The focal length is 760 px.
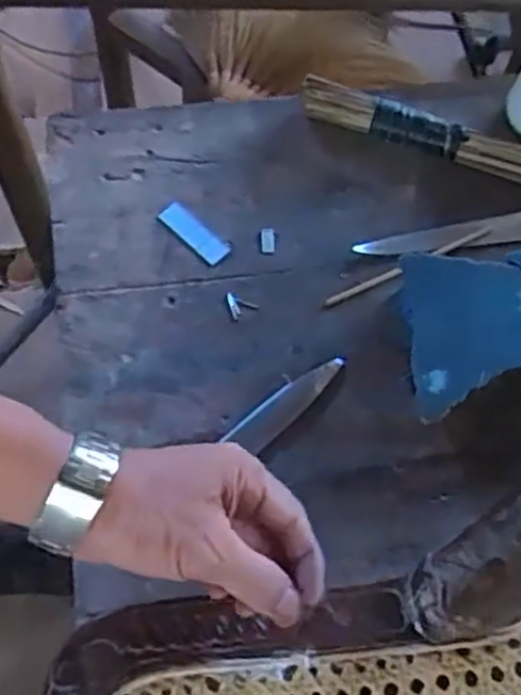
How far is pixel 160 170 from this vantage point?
0.60 meters

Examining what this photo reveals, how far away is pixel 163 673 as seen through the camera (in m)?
0.42

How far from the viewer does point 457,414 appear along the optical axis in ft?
1.68

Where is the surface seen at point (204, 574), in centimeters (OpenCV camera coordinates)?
(-2.7, 11.0, 37.2)

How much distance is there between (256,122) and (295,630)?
0.39 metres

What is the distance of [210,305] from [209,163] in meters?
0.13

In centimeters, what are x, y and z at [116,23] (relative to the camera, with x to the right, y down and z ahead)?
(-22.1, -49.9, 117.0)

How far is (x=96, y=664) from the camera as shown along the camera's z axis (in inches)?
16.64

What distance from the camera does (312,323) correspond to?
550mm

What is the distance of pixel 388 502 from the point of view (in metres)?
0.50

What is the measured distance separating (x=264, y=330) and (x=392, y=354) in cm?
9.3

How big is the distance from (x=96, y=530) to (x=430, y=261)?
0.30 meters

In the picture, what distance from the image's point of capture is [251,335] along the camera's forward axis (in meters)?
0.54

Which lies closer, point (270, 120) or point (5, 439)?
point (5, 439)

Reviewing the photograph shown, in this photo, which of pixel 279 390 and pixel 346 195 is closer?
pixel 279 390

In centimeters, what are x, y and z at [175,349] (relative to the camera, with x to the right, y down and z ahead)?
(-6.0, 0.1, 53.5)

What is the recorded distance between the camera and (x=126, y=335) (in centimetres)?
53.7

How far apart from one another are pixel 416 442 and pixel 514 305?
0.12 meters

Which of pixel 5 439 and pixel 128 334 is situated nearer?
pixel 5 439

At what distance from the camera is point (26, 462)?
1.154 ft

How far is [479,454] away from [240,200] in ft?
0.85

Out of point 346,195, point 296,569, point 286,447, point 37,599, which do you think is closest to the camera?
point 296,569

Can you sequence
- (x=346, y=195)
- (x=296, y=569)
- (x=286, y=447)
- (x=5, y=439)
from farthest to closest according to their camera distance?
(x=346, y=195)
(x=286, y=447)
(x=296, y=569)
(x=5, y=439)
